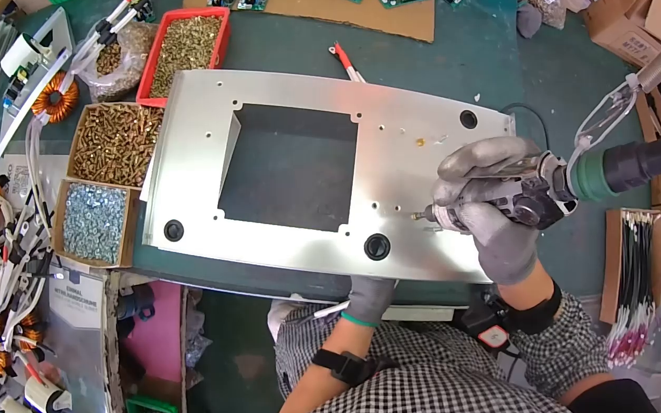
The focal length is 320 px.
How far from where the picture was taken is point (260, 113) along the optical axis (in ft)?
1.671

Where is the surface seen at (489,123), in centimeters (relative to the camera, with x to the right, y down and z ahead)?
(21.2, -11.0, 38.4)

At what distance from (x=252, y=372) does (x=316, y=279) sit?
1049 millimetres

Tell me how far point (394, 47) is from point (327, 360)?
0.533 m

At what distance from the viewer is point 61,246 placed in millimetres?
454

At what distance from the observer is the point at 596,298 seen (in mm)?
534

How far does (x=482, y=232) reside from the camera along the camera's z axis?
191 mm

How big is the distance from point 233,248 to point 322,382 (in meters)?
0.190

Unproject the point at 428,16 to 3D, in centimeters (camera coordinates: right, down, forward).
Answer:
(20.1, -38.6, 55.4)

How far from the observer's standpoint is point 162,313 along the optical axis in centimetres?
85.0

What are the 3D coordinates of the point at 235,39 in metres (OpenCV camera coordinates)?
(-0.178, -0.313, 0.531)

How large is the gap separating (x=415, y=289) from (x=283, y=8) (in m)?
0.564

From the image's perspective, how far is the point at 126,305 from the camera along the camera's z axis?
690mm

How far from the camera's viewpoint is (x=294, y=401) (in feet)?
1.104

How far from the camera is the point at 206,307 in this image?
113.5 centimetres

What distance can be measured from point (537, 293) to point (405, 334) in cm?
26.4

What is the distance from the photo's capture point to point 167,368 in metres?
0.834

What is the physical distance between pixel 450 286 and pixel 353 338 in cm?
24.2
